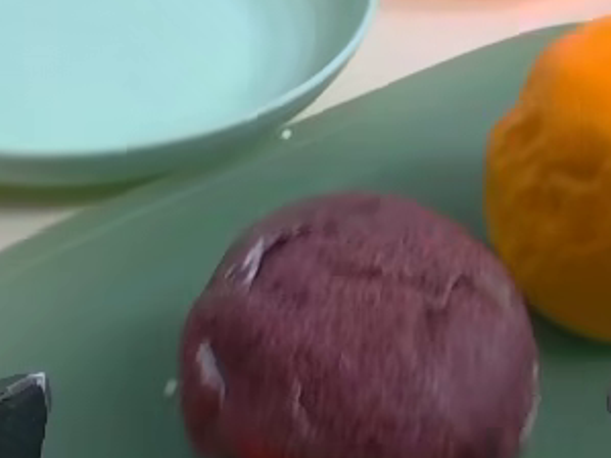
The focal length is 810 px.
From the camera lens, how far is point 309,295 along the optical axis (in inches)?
5.09

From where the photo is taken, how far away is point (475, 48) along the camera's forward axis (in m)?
0.293

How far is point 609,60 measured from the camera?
17.7cm

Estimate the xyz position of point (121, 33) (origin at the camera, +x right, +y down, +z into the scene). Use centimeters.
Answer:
(-6.3, -6.6, 28.2)

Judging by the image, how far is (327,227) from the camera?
5.50 inches

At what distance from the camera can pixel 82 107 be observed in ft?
0.817

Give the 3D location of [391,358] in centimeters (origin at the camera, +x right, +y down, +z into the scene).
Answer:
(1.3, 2.0, 12.2)

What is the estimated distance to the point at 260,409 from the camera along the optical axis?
0.124 m

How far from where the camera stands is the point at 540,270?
178 mm

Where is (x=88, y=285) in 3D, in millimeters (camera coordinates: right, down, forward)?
(-52, 14, 193)

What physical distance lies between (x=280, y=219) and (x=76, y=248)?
0.261 feet

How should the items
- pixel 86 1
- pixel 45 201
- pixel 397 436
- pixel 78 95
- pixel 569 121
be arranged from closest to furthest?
1. pixel 397 436
2. pixel 569 121
3. pixel 45 201
4. pixel 78 95
5. pixel 86 1

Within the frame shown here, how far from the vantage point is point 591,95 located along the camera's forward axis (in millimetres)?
171

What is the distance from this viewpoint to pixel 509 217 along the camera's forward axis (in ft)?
0.593

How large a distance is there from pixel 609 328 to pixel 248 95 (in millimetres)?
132

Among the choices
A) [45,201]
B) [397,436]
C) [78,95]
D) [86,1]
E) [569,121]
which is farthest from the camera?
[86,1]

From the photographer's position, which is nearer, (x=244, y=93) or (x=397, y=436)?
(x=397, y=436)

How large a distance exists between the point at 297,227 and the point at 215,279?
17 millimetres

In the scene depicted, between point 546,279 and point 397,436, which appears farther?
point 546,279

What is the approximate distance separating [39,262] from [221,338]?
0.279ft

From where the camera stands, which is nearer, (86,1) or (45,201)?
(45,201)

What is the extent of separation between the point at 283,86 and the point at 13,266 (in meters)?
0.105

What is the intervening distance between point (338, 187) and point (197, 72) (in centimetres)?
7.0
